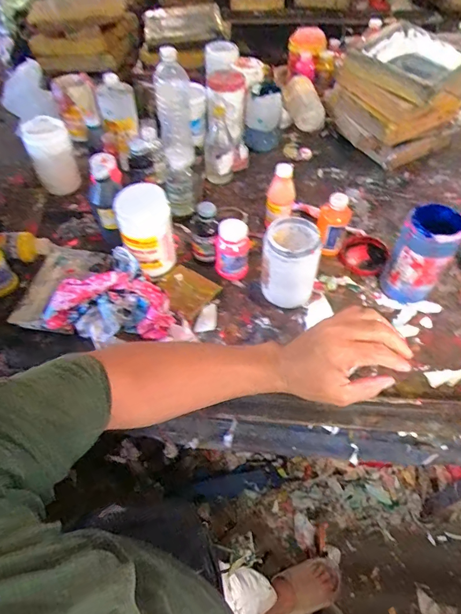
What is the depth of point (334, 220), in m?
0.76
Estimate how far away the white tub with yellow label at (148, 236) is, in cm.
72.9
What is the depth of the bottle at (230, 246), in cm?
75.0
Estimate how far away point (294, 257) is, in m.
0.66
